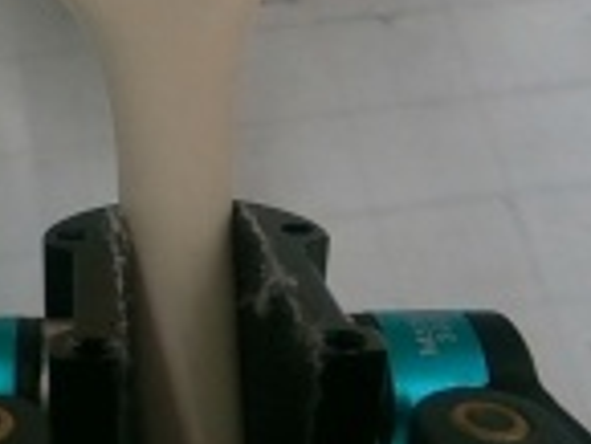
What is the depth value of the spot at pixel (95, 6)?
1: 8.0 inches
2: 2.5 inches
3: 14.5 inches
4: 4.5 inches
4

Which sits closer to the camera, the spatula located at (165, 10) or the spot at pixel (63, 38), in this frame?
1: the spatula located at (165, 10)
2: the spot at pixel (63, 38)
1

camera to the spot at pixel (401, 226) distance pls
1: 6.1 inches
2: 3.1 inches
1

Quick one: the spot at pixel (26, 274) or the spot at pixel (523, 156), which is farther out from the camera?
1: the spot at pixel (26, 274)
2: the spot at pixel (523, 156)
2

What distance is the spot at pixel (226, 10) from the camera at?
1: 4.4 inches
2: 7.3 inches
1

Find the distance between the spot at pixel (336, 201) and the camera.
1: 6.1 inches
2: 4.0 inches
1

If I drew a straight line from the spatula located at (165, 10) to the spot at pixel (63, 38), how long would it be?
1: 1.0 inches
2: 2.1 inches
2

